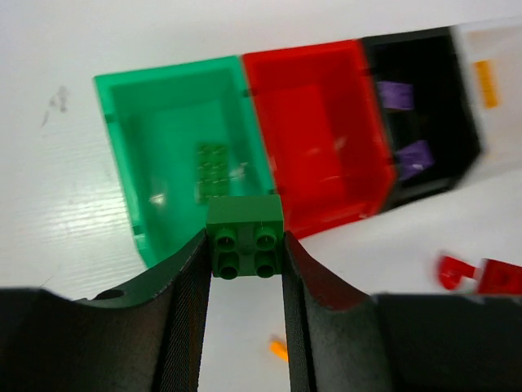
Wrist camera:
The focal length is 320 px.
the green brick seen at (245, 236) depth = 13 cm
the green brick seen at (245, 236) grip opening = 3 cm
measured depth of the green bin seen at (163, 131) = 33 cm
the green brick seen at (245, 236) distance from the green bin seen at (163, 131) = 23 cm
